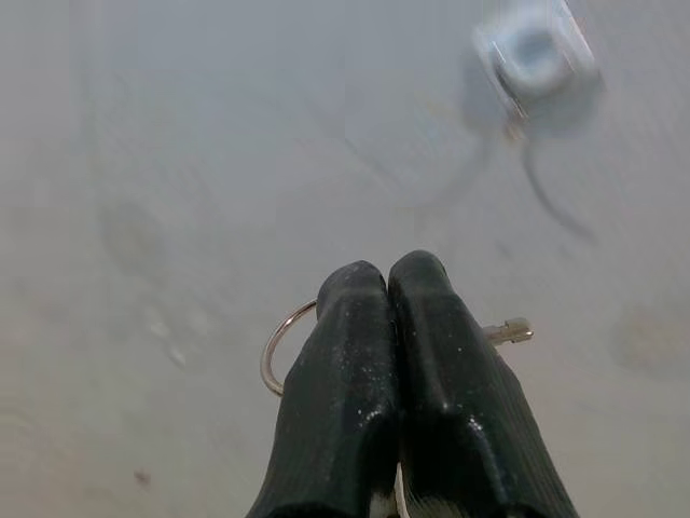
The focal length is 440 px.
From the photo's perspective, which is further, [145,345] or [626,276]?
[145,345]

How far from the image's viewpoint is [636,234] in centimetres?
20.6

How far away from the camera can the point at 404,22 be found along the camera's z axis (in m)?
0.211

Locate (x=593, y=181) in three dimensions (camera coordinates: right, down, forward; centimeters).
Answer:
(11.7, -3.3, 20.5)

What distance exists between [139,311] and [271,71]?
0.192 metres

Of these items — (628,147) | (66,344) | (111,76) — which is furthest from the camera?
(66,344)

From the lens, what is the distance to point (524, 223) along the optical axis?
220 millimetres

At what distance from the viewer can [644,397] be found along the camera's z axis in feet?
0.728

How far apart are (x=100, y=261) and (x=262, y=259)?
0.131 m

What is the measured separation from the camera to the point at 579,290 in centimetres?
21.9

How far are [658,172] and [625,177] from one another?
0.041ft

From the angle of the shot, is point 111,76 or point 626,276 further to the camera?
point 111,76

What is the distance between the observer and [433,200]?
0.231 m

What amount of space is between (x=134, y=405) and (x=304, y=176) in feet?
0.756

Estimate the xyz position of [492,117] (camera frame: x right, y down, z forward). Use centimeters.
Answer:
(7.1, -6.5, 21.1)

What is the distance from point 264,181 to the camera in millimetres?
255

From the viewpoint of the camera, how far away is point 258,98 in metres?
0.243

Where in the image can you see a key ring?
[277,346]
